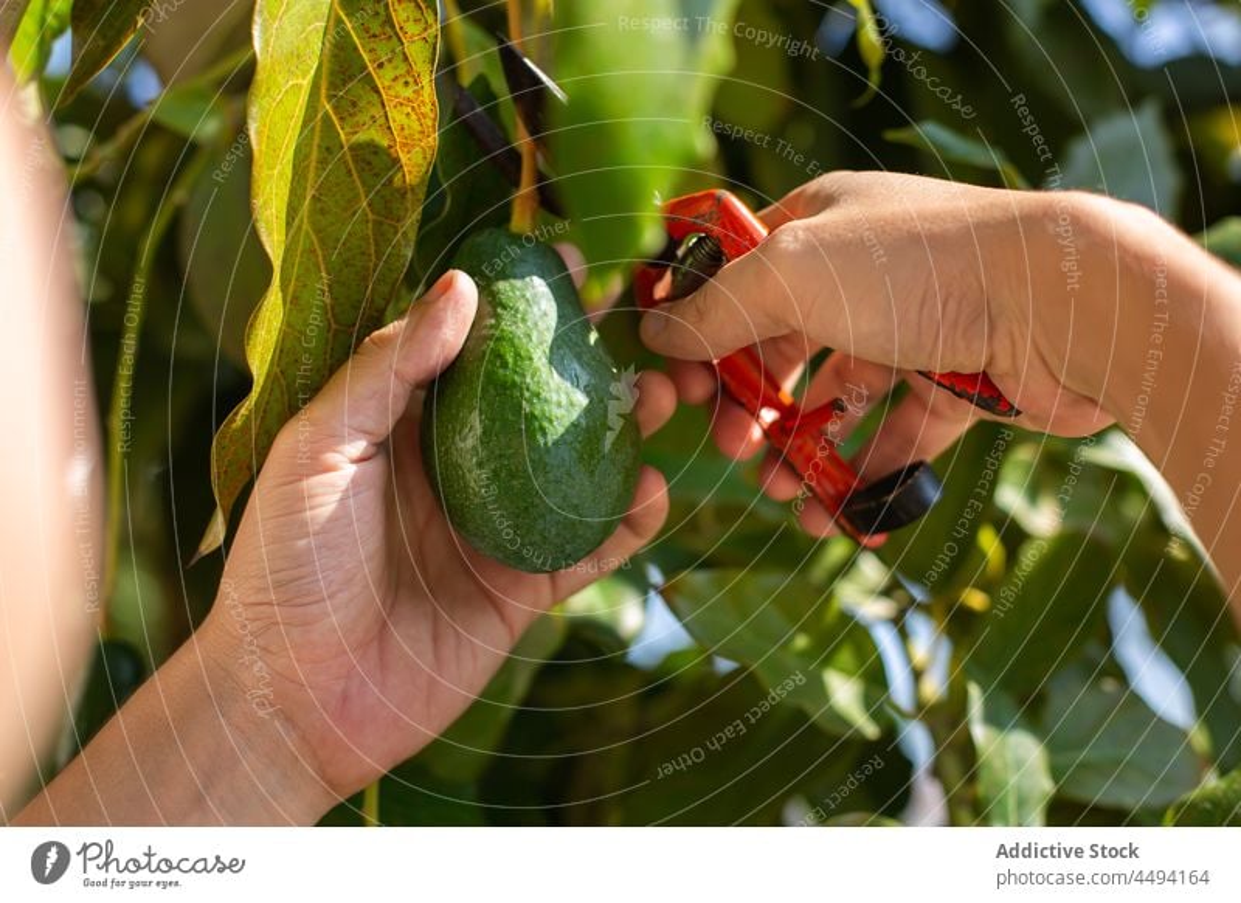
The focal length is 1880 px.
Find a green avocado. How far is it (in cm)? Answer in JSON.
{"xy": [531, 416], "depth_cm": 50.3}
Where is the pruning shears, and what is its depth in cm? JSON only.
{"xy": [743, 370], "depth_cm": 57.8}
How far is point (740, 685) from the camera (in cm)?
61.7
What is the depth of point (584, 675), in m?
0.61
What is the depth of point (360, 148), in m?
0.49
